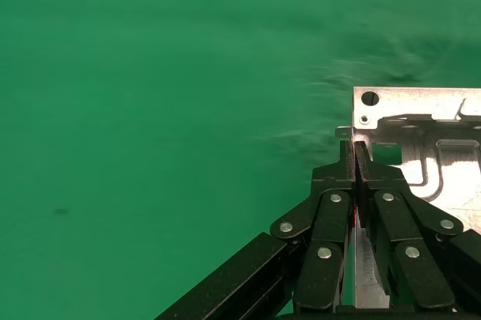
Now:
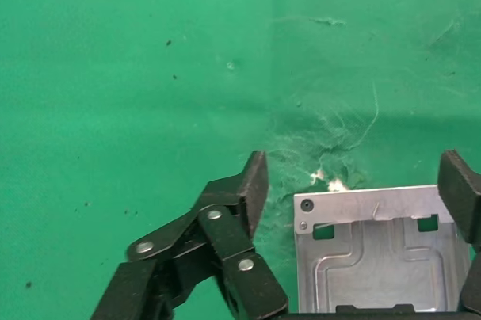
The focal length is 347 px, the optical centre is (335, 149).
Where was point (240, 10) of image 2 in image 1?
out of view
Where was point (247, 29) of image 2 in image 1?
out of view
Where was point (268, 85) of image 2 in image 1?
out of view
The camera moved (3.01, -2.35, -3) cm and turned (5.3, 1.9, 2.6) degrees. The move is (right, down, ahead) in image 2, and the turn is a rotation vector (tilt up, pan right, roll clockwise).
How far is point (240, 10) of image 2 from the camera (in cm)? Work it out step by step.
Same point in image 1: out of view, so can't triangulate
Depth by eye ≈ 23.4 cm
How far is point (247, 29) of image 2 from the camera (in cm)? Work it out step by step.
Same point in image 1: out of view, so can't triangulate
Depth by eye ≈ 23.4 cm
